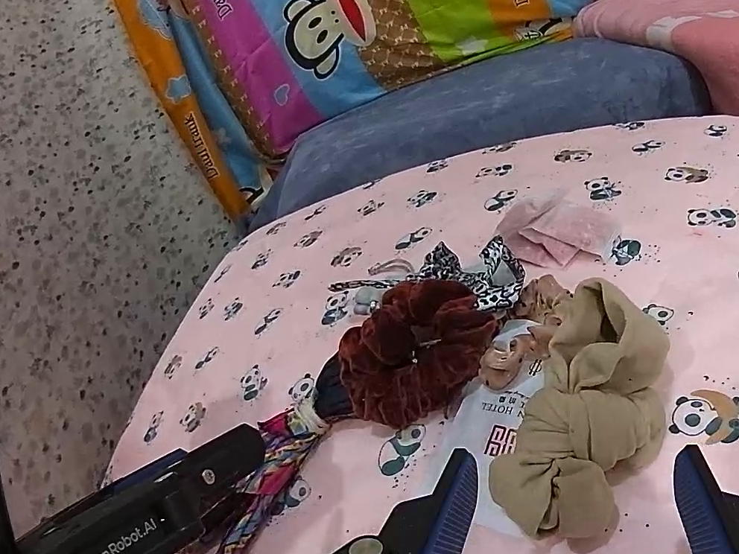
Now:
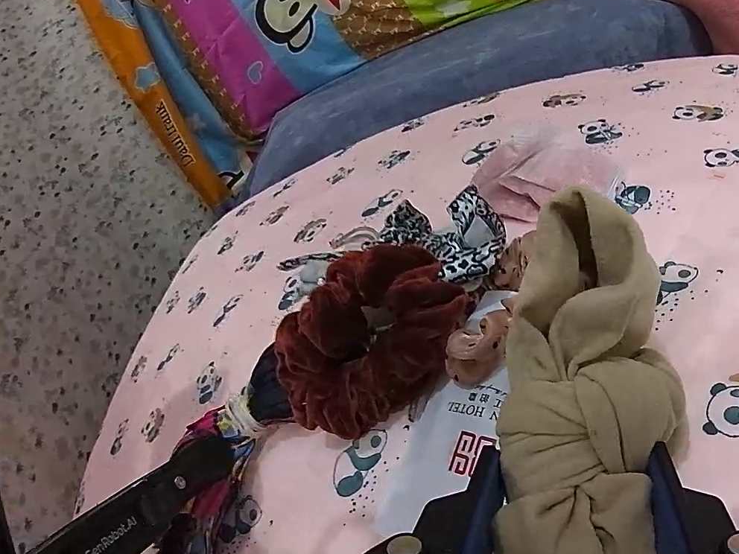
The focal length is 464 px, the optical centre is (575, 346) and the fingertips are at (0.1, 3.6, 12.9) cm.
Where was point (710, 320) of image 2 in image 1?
[679, 350]
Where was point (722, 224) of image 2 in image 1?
[696, 275]
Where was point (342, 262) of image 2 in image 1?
[398, 290]
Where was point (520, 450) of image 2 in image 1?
[540, 442]
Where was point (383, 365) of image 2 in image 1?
[430, 372]
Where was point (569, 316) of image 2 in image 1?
[586, 354]
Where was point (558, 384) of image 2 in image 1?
[569, 396]
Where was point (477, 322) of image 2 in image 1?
[506, 342]
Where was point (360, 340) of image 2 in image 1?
[409, 352]
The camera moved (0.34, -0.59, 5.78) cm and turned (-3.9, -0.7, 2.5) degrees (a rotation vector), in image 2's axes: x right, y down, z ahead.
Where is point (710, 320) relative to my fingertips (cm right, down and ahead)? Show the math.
Match in image 1: (679, 350)
Lens distortion: too large to triangulate
Estimated depth: about 17.6 cm
Right of the camera: about 5.3 cm
Down from the camera: about -1.0 cm
From the fingertips = (right, down, depth) - fingertips = (5.3, -1.0, 17.6) - (0.1, 3.6, 12.9) = (5.2, -4.6, 4.7) cm
Would closing now pinch that exact spot? no
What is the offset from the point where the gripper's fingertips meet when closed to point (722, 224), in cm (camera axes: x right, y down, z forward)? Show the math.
Match in image 1: (696, 275)
Lens distortion: too large to triangulate
Estimated depth: about 20.8 cm
Right of the camera: about 7.0 cm
Down from the camera: about -5.8 cm
From the fingertips = (right, down, depth) - fingertips = (7.0, -5.8, 20.8) - (0.1, 3.6, 12.9) = (6.9, -9.4, 7.9) cm
Would closing now pinch that exact spot? no
